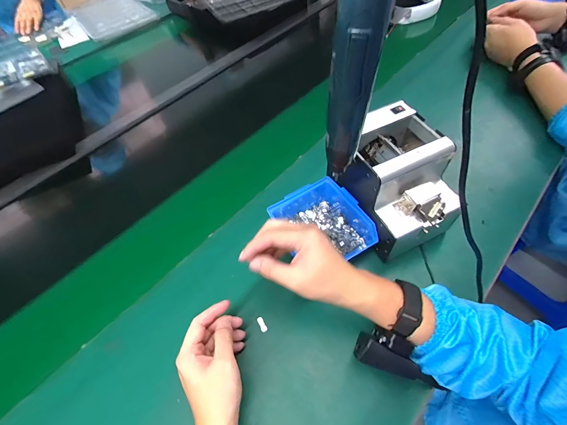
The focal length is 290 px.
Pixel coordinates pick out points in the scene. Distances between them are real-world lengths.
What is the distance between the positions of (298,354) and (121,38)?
1.244m

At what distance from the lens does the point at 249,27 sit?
1.056m

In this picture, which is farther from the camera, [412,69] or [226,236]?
[412,69]

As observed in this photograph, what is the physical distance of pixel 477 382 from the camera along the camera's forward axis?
32.9 centimetres

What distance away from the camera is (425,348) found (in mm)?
338

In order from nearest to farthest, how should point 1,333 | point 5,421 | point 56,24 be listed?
point 5,421 < point 1,333 < point 56,24

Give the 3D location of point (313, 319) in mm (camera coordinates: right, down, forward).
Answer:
(43, 153, 420)

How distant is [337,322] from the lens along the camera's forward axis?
412 millimetres

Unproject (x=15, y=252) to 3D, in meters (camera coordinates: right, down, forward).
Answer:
(-1.260, 0.190, 1.381)

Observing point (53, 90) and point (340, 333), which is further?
point (53, 90)

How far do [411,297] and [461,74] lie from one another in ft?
2.058

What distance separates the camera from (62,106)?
834 millimetres

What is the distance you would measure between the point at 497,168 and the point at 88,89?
1694 mm

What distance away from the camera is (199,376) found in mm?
321

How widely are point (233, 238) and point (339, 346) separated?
243 mm

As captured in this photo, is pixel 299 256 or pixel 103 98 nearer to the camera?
pixel 299 256

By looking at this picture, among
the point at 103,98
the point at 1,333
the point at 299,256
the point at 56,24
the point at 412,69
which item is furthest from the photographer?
the point at 103,98

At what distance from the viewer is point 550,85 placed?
0.607 meters

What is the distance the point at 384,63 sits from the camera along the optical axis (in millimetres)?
1052

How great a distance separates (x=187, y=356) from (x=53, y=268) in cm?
158.3

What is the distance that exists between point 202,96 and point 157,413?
4.400 feet

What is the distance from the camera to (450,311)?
0.334 m

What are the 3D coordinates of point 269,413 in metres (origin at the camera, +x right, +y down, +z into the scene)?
(-0.018, 0.254, 0.371)
